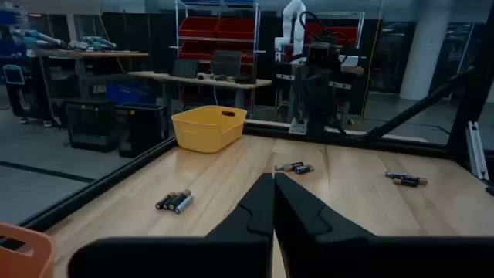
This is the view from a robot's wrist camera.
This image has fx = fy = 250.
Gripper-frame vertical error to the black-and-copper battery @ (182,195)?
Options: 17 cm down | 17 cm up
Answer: 17 cm down
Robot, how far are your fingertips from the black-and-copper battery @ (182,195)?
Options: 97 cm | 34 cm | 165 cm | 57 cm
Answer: 34 cm
